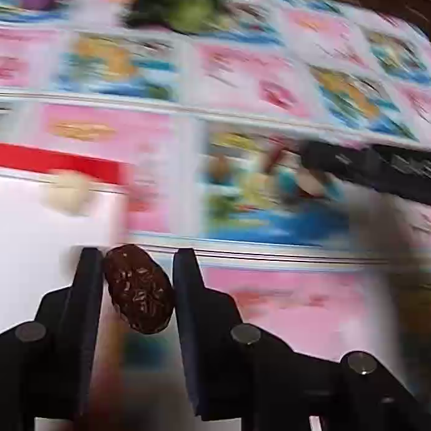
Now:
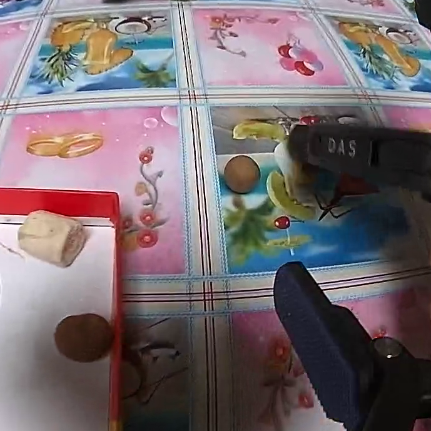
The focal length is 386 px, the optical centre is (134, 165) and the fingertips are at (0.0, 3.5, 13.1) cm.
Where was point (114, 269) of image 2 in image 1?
[118, 219]
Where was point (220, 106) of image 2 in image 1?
[209, 120]
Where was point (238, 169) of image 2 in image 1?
[218, 167]
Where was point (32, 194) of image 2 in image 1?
[61, 158]
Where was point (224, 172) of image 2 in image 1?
[206, 167]
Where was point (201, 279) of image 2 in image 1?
[183, 239]
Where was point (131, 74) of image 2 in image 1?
[139, 86]
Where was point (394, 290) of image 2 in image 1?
[335, 270]
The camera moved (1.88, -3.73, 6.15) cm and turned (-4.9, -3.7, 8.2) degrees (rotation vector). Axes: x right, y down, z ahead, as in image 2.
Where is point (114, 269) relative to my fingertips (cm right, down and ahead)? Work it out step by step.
Same point in image 1: (118, 219)
Lens distortion: small
With the camera's turn undone = (118, 219) rotated by (4.9, 3.7, -8.2) degrees = (148, 186)
Shift in y = 186 − 269 = -83 px
Pixels from centre = 186 − 165 = 21 px
Depth = (focal length × move down − pixels from centre × move ahead) / shift = (386 × (-3.73) − 21 × 6.15) / (-83) = (-1439.78 − 129.15) / (-83) = -1568.93 / (-83) = 18.9 cm
Right of the camera = (x − centre x) × depth / focal length = (114 − 134) × 18.9 / 386 = -1.0 cm
Down from the camera = (y − centre y) × depth / focal length = (269 − 165) × 18.9 / 386 = 5.1 cm
From the fingertips = (right, down, depth) − fingertips = (-1.0, 5.1, 18.9) − (0.0, 3.5, 13.1) = (-1.0, 1.6, 5.8) cm
Would the fingertips close on that exact spot? no
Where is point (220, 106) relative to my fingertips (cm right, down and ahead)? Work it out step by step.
Same point in image 1: (209, 120)
Lens distortion: small
With the camera's turn undone = (209, 120) rotated by (4.9, 3.7, -8.2) degrees = (227, 73)
Shift in y = 73 − 106 = -33 px
Pixels from centre = 73 − 165 = -92 px
Depth = (focal length × move down − pixels from centre × move ahead) / shift = (386 × (-3.73) − (-92) × 6.15) / (-33) = (-1439.78 − (-565.8)) / (-33) = -873.98 / (-33) = 26.5 cm
Right of the camera ≈ 6.0 cm
Down from the camera ≈ -4.2 cm
From the fingertips = (right, down, depth) − fingertips = (6.0, -4.2, 26.5) − (0.0, 3.5, 13.1) = (6.0, -7.7, 13.4) cm
Would the fingertips close on that exact spot? no
